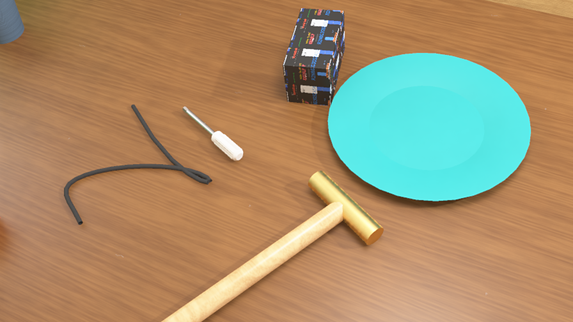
### Say the depth of the plate at [429, 126]. Report lengths in centimeters.
It's roughly 81.0 centimeters from the lens.

### Any idea how far the surface at [268, 271] is from the plate at [429, 126] (centimeters)?
Around 30.0 centimeters.

### Distance of the surface at [268, 271] from the lens (centimeters)?
Looks like 68.5 centimeters.

### Which of these is closer to the viewer: the hammer at [285, 248] or the screwdriver at [219, 138]?
The hammer is the nearer one.

### Please tell me the depth of the surface at [449, 69] as seen from the camera. Report lengths in centimeters.
Somewhere near 86.2 centimeters.

### What's the camera depth reading for the box at [314, 57] (centimeters)?
The camera is 81.5 centimeters from the box at [314, 57].

